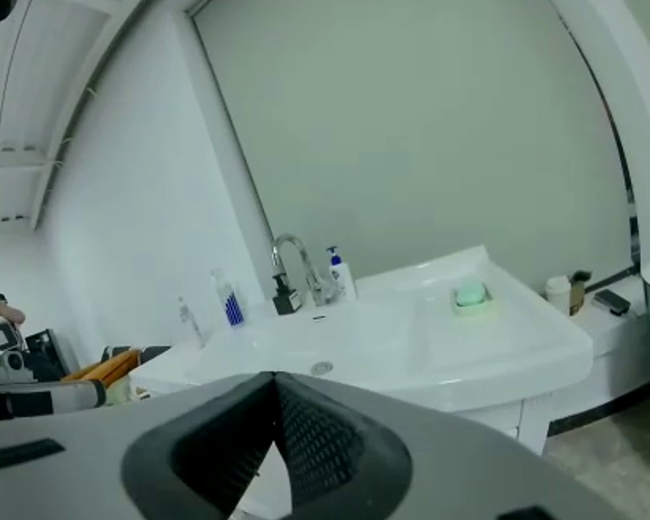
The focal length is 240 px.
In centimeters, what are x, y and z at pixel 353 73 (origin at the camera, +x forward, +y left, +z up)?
(80.5, -13.8, 72.7)

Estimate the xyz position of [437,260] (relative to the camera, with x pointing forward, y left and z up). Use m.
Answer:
(0.701, -0.336, -0.001)

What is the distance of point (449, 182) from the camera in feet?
2.67

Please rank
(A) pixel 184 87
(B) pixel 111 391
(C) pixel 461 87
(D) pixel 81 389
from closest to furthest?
(D) pixel 81 389 < (C) pixel 461 87 < (A) pixel 184 87 < (B) pixel 111 391

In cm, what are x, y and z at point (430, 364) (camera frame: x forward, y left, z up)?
(33.0, -15.8, -15.1)

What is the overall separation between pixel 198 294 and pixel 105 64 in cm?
192.8

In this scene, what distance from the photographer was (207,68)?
0.94 m

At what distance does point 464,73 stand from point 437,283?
759mm

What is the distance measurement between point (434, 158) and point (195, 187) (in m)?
0.97

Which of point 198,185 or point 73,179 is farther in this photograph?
point 73,179

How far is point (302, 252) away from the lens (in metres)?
0.75

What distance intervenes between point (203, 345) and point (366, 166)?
2.852ft

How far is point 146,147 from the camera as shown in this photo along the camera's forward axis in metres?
0.98

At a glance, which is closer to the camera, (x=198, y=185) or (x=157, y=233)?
(x=198, y=185)

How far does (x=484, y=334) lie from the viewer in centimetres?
33.8

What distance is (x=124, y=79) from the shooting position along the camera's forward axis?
96.2 centimetres

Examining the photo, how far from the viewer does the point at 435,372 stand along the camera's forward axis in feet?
0.97

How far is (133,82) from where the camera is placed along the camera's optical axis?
939 millimetres

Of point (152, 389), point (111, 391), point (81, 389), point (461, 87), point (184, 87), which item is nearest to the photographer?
point (81, 389)

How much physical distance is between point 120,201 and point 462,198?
1.81 metres

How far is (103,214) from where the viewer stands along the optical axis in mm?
1258

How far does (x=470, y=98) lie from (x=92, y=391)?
1.15m
